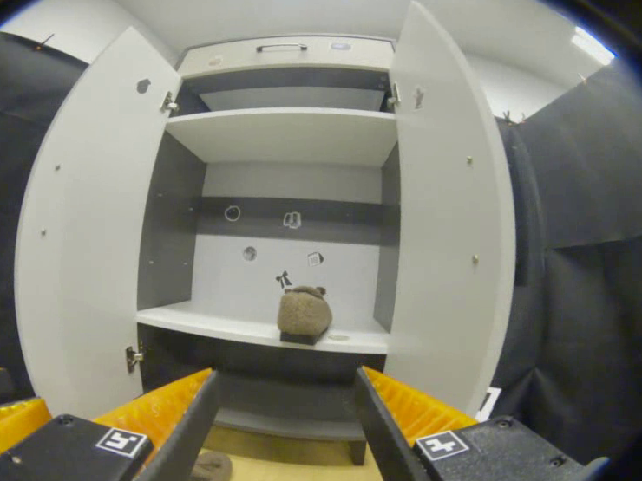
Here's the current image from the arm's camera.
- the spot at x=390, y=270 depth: 22.0 inches.
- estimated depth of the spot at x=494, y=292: 6.7 inches.
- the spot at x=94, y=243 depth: 12.6 inches.
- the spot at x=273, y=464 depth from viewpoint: 14.3 inches.
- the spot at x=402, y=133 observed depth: 17.3 inches.
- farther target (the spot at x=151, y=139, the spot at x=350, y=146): The spot at x=350, y=146.
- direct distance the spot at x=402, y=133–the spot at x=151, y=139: 18.5 inches.
